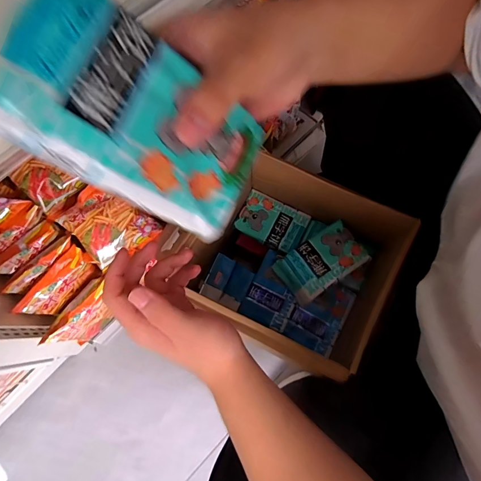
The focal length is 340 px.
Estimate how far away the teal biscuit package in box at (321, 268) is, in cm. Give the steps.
Edges: (285, 285), (354, 237)
True size ≈ 14.7 cm
Apparent size = √((354 − 285)² + (285 − 237)²) = 84 px
Depth = focal length × true size / apparent size = 340 × 14.7 / 84 = 59.5 cm
